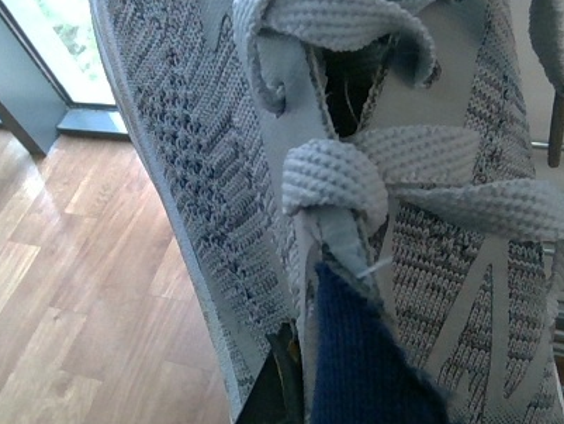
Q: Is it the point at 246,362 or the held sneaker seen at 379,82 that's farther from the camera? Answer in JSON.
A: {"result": "point at 246,362"}
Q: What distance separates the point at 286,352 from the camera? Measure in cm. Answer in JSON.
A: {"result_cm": 7.7}
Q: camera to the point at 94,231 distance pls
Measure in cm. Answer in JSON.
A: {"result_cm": 120.5}
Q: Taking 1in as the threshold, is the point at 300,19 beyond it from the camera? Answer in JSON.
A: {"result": true}
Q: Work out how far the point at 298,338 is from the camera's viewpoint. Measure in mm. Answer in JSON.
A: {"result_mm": 77}
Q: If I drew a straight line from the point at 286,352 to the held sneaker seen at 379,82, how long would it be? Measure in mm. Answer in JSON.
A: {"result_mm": 41}
